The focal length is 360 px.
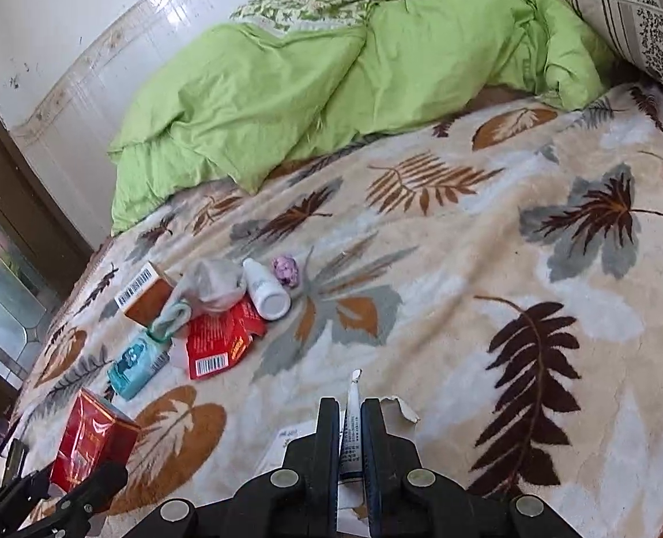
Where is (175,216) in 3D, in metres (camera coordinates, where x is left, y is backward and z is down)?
(0.304, -0.643, -0.110)

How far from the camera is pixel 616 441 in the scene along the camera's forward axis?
4.50 inches

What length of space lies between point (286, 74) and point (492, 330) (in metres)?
0.54

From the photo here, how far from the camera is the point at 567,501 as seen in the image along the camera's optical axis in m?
0.11

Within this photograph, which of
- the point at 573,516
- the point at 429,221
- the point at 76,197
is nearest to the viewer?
the point at 573,516

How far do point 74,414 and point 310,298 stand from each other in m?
0.21

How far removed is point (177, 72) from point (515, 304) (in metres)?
0.72

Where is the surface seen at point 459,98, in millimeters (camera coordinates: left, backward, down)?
(-200, -500, -283)

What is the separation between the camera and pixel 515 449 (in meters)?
0.14

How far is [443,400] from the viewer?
0.593ft

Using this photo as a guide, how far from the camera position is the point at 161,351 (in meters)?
0.32

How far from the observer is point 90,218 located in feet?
3.60

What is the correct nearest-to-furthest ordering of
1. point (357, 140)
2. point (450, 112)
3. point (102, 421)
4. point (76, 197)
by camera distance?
point (102, 421), point (450, 112), point (357, 140), point (76, 197)

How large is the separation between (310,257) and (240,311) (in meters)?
0.09

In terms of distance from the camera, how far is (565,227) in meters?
0.24

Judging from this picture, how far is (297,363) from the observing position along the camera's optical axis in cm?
25.3

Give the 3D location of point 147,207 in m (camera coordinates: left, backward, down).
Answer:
(0.408, -0.710, -0.147)

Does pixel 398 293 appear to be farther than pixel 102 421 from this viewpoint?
Yes

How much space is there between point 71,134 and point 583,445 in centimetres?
139.7

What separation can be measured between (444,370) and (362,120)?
1.579 feet

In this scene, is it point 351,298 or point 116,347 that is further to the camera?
point 116,347

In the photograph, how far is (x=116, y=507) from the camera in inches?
7.74

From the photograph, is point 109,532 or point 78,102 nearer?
point 109,532
